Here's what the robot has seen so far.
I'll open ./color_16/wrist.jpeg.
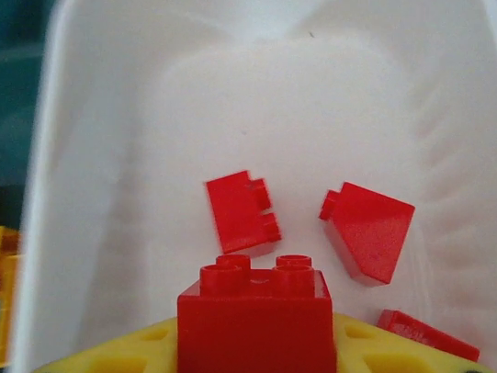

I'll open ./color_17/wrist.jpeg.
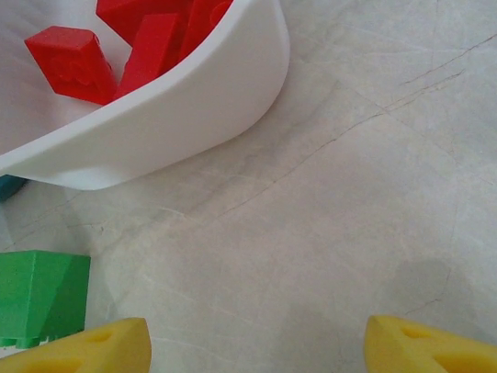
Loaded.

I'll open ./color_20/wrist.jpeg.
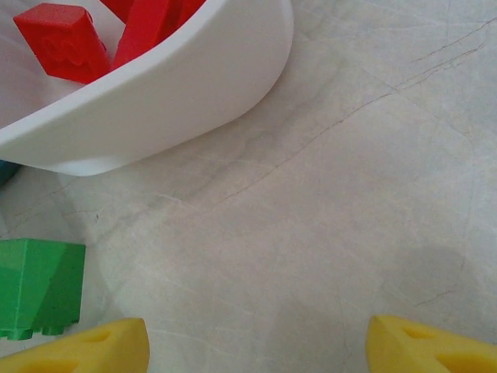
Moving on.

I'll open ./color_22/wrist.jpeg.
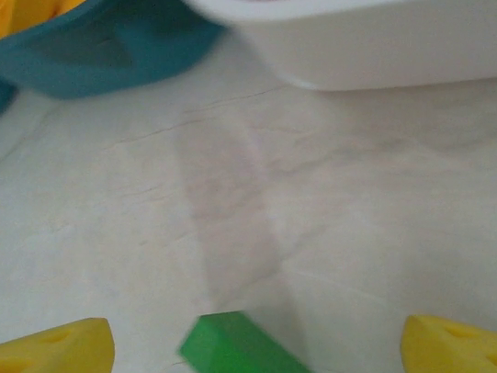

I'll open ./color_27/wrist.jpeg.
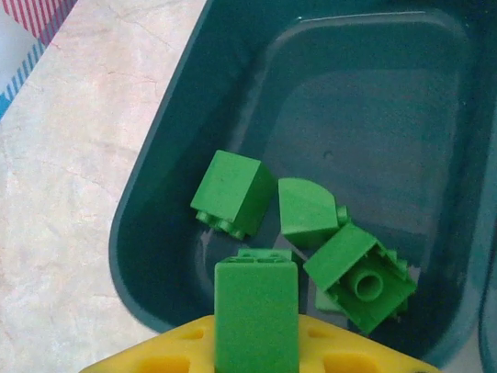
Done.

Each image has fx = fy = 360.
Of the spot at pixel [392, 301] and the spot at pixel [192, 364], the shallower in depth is the spot at pixel [192, 364].
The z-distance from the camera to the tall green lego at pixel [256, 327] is 66 millimeters.
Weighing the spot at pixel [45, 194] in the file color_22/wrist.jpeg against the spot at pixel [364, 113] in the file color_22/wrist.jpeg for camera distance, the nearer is the spot at pixel [364, 113] in the file color_22/wrist.jpeg.
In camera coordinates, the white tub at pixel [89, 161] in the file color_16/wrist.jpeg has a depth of 148 millimeters.
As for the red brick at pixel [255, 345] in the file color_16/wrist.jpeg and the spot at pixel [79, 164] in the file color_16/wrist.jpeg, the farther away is the spot at pixel [79, 164] in the file color_16/wrist.jpeg.
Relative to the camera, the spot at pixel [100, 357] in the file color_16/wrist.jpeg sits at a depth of 69 millimeters.
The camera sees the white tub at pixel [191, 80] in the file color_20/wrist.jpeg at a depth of 116 millimeters.
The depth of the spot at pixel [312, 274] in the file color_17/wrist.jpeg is 140 millimeters.
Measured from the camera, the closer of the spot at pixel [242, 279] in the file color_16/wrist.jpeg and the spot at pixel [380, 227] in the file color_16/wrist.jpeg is the spot at pixel [242, 279] in the file color_16/wrist.jpeg.
